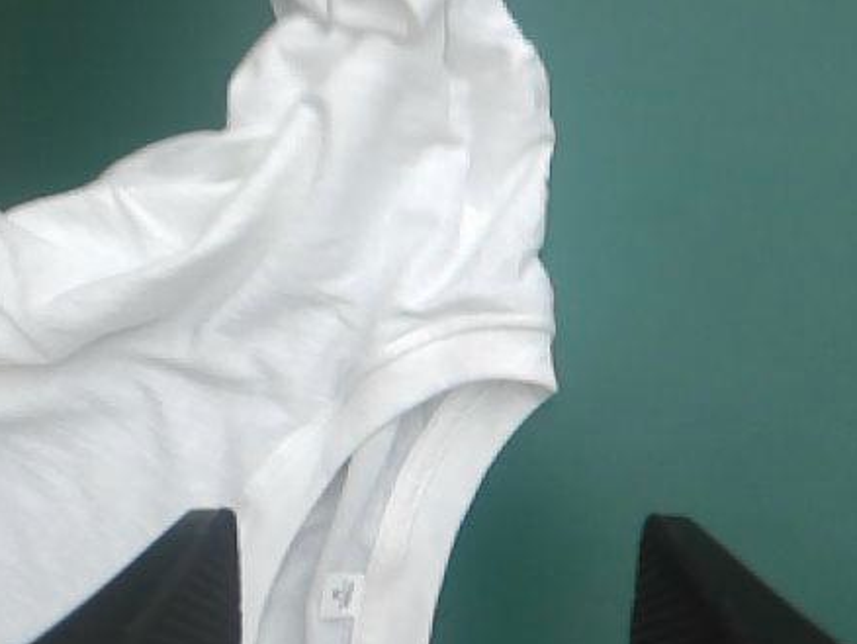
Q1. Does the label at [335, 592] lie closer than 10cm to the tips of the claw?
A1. No.

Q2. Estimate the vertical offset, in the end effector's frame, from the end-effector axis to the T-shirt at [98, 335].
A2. The gripper should go 2.1in down.

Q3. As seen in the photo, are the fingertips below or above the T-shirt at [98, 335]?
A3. The fingertips appear below the T-shirt at [98, 335] in the photo.

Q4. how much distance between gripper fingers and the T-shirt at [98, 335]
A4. Estimated at 10.3in.

